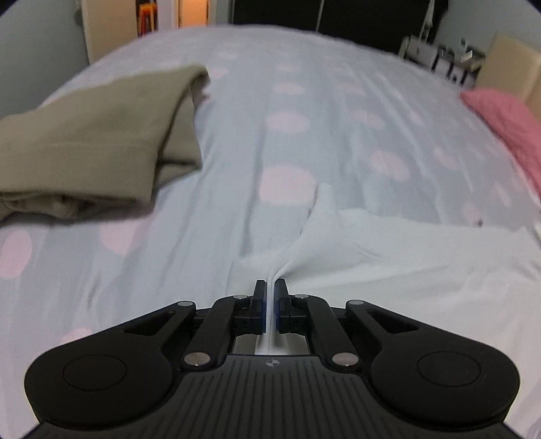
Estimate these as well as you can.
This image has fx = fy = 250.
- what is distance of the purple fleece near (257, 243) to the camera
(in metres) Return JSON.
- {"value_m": null}
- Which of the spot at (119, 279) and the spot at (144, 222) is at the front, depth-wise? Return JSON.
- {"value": "spot at (119, 279)"}
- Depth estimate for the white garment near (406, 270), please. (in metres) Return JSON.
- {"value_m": 0.219}
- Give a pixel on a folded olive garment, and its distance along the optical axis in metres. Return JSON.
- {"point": [88, 142], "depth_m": 0.207}
